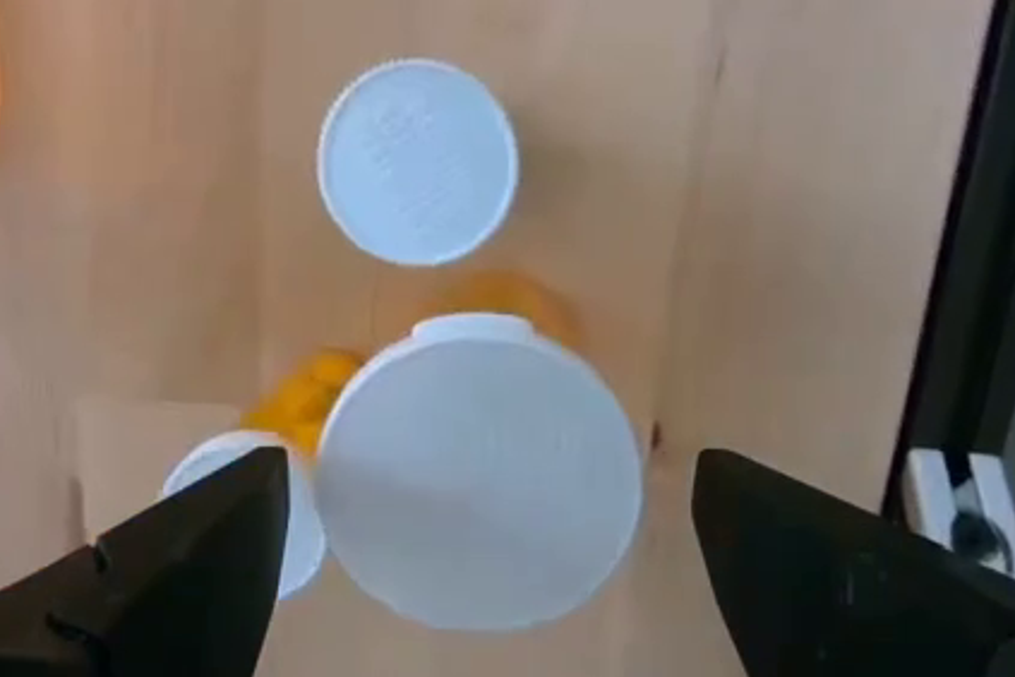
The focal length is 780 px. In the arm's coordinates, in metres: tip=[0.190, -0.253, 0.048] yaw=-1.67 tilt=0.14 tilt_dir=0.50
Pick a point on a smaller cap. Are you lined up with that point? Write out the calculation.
Smaller cap: pixel (418, 159)
Spot straight below the gripper: (508, 487)
Offset right in the image ≈ -0.013 m
Offset up in the image ≈ 0.045 m
Image right, in the arm's axes = (cos(yaw), sin(yaw)) = (cos(-1.67), sin(-1.67)) = (-0.099, -0.995)
Image up, in the arm's axes = (-sin(yaw), cos(yaw)) = (0.995, -0.099)
Move = offset right × image right + offset up × image up = -0.013 × (-0.099, -0.995) + 0.045 × (0.995, -0.099) = (0.046, 0.008) m
Goal = tip + move = (0.190, -0.253) + (0.046, 0.008) = (0.236, -0.245) m
Distance to move = √(0.046² + 0.008²) = 0.047 m
Lined up (within 0.02 m)? 0.047 ≥ 0.02, so no
